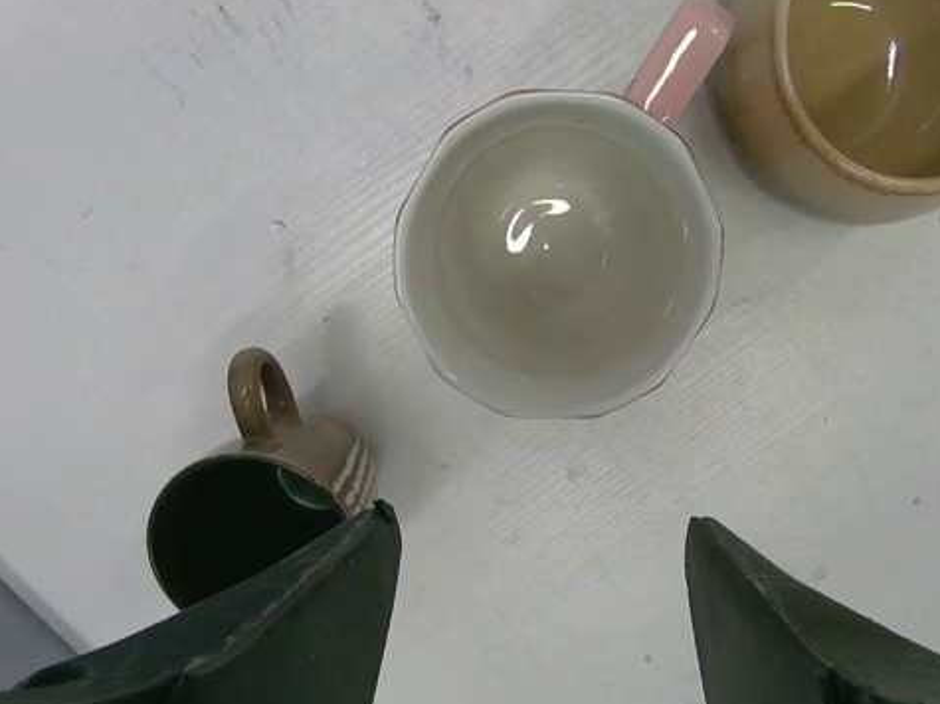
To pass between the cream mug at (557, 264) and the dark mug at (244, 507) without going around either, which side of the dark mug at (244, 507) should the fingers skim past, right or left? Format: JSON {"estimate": "right"}
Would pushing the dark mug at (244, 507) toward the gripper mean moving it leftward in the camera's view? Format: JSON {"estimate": "no"}
